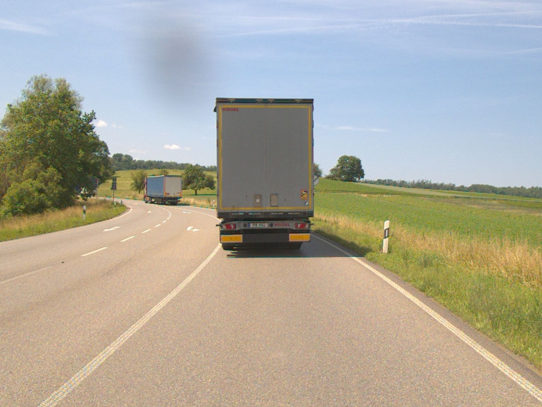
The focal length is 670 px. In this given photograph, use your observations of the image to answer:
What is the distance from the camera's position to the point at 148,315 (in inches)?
355

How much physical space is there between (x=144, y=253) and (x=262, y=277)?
22.1 ft

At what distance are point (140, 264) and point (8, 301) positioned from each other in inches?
234

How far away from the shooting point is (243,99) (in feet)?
55.8

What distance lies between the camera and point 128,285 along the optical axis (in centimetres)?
1218

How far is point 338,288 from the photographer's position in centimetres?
1161

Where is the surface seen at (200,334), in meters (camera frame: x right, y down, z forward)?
(-0.81, 1.43, 7.76)

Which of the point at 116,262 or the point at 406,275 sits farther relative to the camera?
the point at 116,262

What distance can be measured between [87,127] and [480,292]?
245 feet

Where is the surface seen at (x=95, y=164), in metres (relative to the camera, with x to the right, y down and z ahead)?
(-20.76, -4.44, 80.58)

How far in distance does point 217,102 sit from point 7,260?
6395mm

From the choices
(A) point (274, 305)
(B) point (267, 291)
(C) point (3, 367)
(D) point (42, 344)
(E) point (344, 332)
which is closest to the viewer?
(C) point (3, 367)

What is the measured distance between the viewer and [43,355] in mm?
6664

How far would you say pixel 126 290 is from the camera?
11.4 metres

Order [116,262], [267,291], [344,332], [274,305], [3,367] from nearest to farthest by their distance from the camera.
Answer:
[3,367]
[344,332]
[274,305]
[267,291]
[116,262]

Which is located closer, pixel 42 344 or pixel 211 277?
pixel 42 344

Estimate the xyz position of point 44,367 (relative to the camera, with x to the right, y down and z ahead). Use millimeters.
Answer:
(-2063, 1428, 6253)

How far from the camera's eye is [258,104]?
17049 millimetres

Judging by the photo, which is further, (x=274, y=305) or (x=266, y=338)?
(x=274, y=305)

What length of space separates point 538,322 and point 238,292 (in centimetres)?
512

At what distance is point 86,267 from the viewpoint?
50.5ft

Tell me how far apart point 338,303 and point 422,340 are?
2620 mm

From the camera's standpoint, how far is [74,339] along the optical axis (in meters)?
7.46
